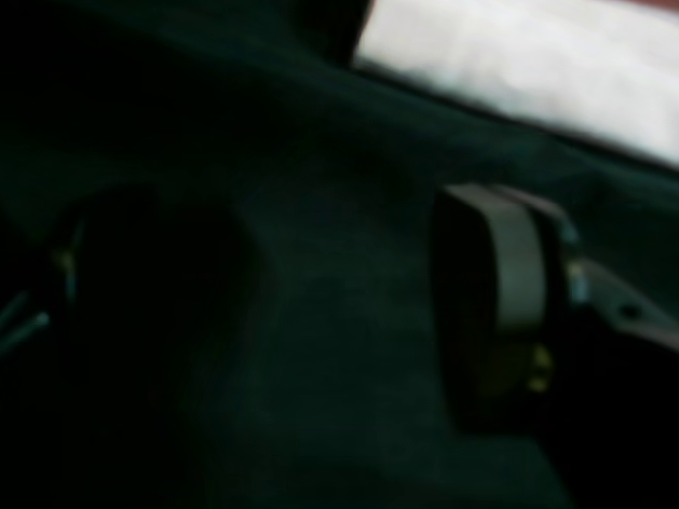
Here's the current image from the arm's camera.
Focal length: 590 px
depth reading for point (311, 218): 6 in
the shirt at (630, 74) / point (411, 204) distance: 3 in
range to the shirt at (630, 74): 6 in
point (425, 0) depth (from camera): 6 in
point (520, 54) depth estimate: 6 in
